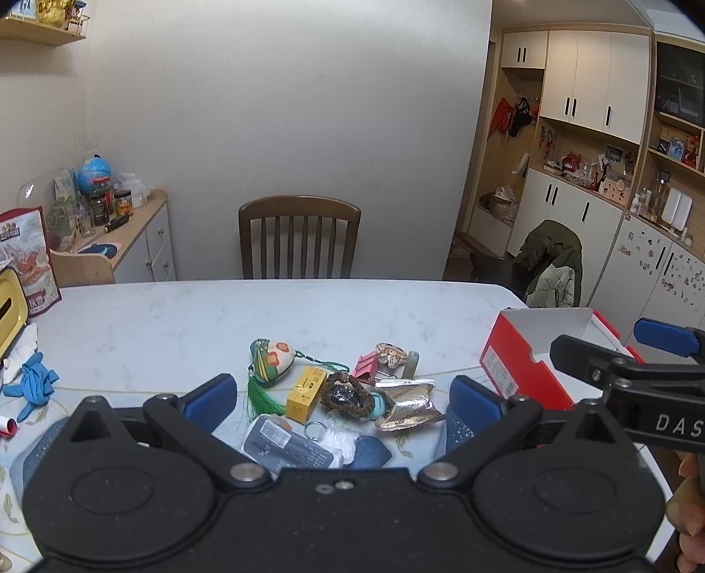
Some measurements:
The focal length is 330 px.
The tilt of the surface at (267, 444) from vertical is 36°.
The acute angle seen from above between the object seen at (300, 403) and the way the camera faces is 11°.
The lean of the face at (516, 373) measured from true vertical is 0°.
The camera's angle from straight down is 60°.
